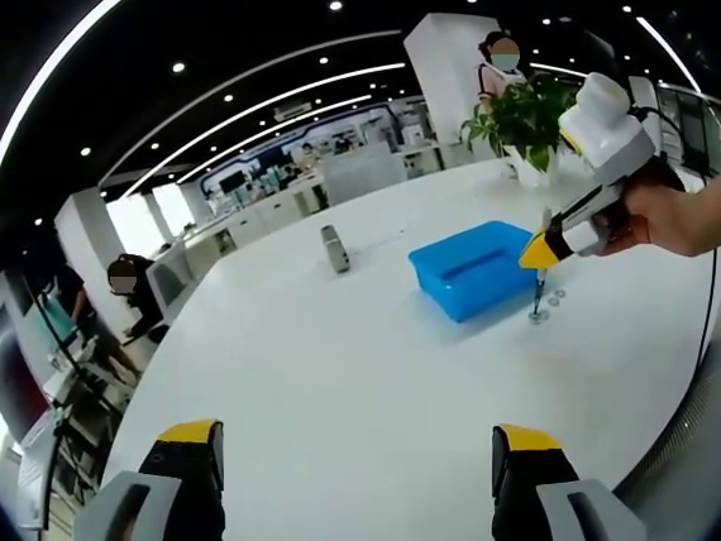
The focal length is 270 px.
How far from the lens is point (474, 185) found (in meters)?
0.785

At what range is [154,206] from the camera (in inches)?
168.86

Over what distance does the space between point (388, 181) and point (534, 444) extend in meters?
1.777

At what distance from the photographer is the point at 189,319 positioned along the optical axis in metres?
0.605

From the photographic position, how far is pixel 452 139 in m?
3.170

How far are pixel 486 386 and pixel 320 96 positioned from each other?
19.291 ft

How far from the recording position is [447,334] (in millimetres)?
287

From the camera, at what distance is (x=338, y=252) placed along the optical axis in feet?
1.622

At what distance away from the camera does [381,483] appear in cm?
16.1

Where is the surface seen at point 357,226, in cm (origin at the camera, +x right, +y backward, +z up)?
(-0.9, -74.4, 12.3)

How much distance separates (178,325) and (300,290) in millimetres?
403

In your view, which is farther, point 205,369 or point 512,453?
point 205,369

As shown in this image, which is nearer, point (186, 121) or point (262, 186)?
point (186, 121)

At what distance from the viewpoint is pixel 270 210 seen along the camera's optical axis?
255.1cm

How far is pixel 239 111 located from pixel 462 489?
16.914 feet

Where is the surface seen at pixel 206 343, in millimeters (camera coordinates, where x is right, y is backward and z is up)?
(-308, -456, -139)

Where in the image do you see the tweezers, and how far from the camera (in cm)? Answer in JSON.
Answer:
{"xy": [538, 295], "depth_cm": 24.0}
